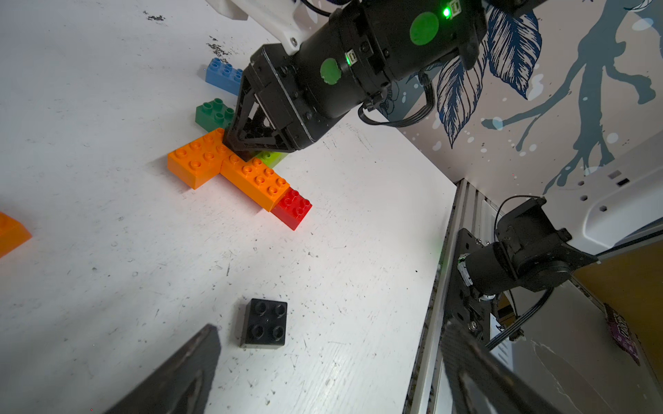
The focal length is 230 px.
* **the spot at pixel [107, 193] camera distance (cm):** 20
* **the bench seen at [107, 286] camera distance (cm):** 17
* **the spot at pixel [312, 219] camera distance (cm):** 29
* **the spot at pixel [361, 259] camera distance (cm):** 30
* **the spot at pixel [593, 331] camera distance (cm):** 49
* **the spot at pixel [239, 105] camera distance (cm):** 19
